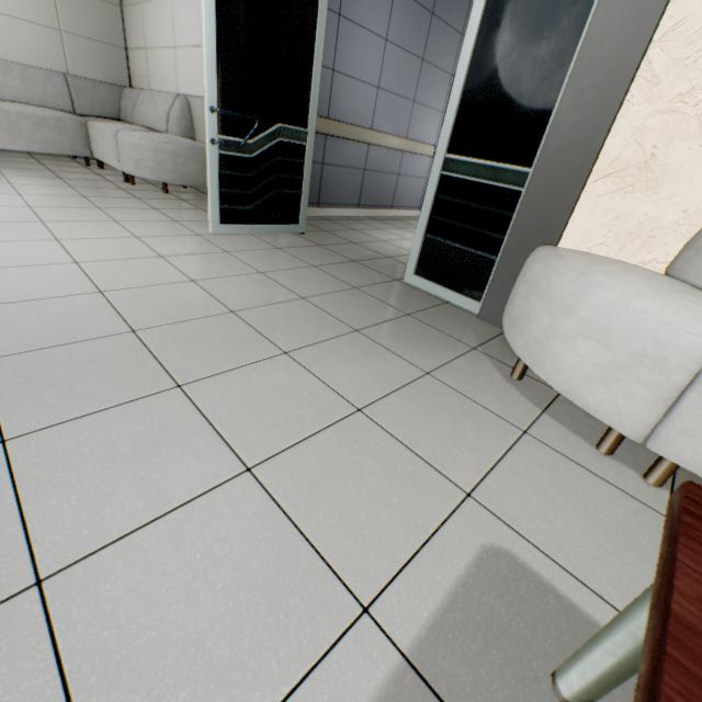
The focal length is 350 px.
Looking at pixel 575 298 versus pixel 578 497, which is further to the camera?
pixel 575 298

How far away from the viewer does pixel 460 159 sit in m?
2.42

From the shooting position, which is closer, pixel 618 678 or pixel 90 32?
pixel 618 678

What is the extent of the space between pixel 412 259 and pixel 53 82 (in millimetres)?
6034

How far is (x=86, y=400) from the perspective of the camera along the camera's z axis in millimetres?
1213

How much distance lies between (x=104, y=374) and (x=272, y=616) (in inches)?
42.6

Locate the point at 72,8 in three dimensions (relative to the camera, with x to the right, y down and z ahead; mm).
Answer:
(-3908, -4818, 4934)

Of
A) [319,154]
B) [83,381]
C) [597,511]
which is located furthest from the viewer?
[319,154]

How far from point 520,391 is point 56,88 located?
7.20 m

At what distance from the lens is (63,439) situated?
1.06 metres

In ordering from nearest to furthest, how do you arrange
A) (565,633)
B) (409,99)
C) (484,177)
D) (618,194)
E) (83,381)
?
1. (565,633)
2. (83,381)
3. (618,194)
4. (484,177)
5. (409,99)

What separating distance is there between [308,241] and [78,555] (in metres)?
3.20

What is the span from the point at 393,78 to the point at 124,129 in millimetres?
3543

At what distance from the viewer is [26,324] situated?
1541 millimetres

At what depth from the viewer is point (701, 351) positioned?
1107 mm

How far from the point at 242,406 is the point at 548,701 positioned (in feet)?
3.72

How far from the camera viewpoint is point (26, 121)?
4.52 m

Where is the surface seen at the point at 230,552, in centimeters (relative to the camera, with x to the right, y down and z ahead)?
(-30, 50, 87)

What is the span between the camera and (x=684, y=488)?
55 centimetres

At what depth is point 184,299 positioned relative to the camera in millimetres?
1996

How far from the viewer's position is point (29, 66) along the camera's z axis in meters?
4.83

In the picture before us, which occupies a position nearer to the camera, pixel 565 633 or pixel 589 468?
pixel 565 633

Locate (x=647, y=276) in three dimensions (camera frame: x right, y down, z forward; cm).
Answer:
(122, -30, 144)
